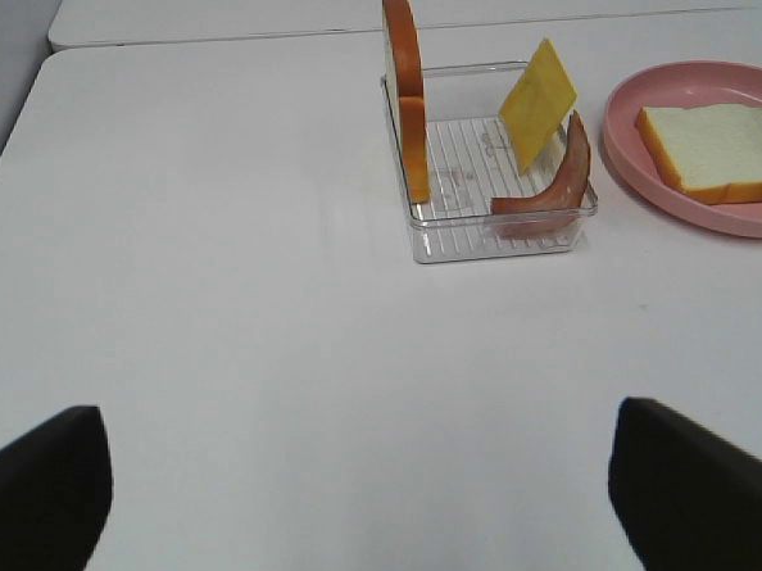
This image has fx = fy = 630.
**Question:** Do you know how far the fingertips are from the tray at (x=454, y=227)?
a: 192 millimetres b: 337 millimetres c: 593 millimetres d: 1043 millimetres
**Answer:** b

